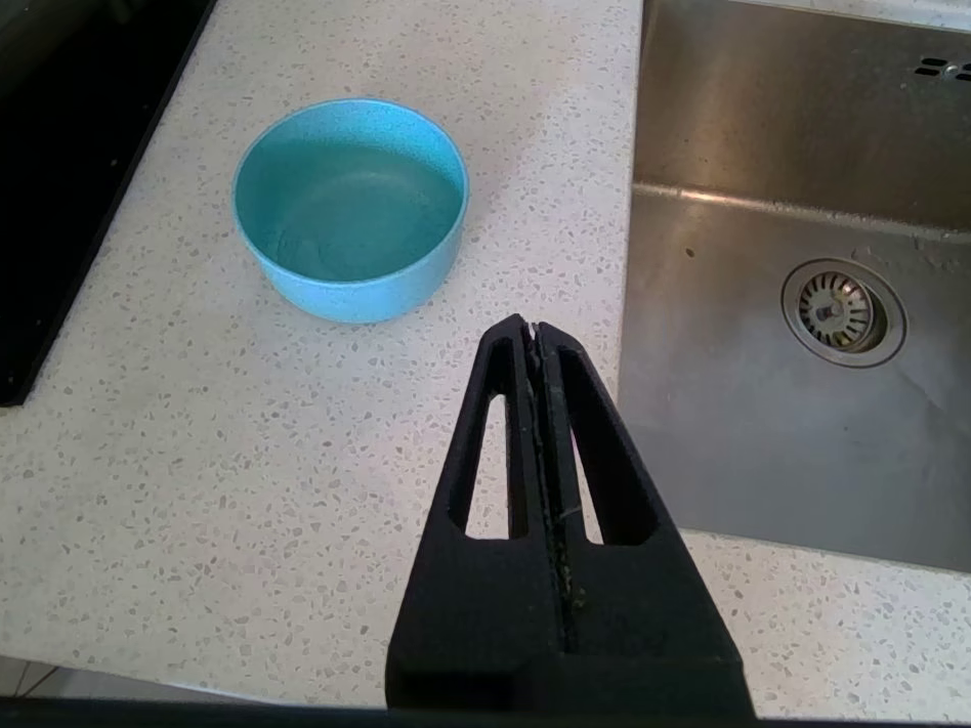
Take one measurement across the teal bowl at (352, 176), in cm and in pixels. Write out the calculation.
True size ≈ 11.1 cm
Edge pixels: (326, 319), (367, 99)
Apparent size = √((367 − 326)² + (319 − 99)²) = 224 px
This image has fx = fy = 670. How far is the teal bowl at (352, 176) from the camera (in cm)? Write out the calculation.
Depth = focal length × true size ÷ apparent size = 670 × 11.1 ÷ 224 = 33.2 cm
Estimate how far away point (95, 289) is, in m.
0.341
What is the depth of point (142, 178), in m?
0.371
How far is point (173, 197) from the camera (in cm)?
36.5
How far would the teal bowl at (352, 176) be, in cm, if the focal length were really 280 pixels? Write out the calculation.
Depth = focal length × true size ÷ apparent size = 280 × 11.1 ÷ 224 = 13.9 cm
